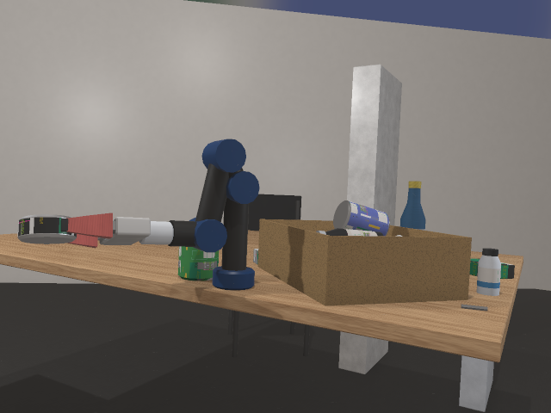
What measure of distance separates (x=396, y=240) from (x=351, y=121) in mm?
1537

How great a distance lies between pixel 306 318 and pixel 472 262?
1.990ft

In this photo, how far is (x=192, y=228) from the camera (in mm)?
863

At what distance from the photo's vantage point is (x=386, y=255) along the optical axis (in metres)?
0.83

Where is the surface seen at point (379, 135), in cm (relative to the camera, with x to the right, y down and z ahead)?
(50.0, -34.2, 225.1)

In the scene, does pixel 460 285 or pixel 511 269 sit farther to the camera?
pixel 511 269

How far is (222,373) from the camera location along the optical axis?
2202mm

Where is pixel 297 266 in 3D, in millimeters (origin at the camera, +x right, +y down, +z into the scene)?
(43, 118, 919)

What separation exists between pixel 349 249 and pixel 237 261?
22.5 centimetres

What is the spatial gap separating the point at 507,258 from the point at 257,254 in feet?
2.95

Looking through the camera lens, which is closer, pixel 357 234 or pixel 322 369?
pixel 357 234

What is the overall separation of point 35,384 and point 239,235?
162.4cm

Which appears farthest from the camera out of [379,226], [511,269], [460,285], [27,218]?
[511,269]

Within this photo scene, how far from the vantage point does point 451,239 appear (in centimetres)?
87.3

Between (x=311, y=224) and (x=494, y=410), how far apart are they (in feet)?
4.46

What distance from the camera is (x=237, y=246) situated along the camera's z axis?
897 millimetres

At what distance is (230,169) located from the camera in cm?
87.0

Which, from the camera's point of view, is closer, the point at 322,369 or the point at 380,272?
the point at 380,272

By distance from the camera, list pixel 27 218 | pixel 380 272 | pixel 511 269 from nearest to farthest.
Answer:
pixel 27 218, pixel 380 272, pixel 511 269

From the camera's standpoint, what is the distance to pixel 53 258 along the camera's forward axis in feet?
3.81

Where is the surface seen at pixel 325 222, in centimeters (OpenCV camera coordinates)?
(13.0, 4.2, 122.2)

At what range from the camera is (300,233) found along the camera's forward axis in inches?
35.90

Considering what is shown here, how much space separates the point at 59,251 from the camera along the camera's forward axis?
1279 mm
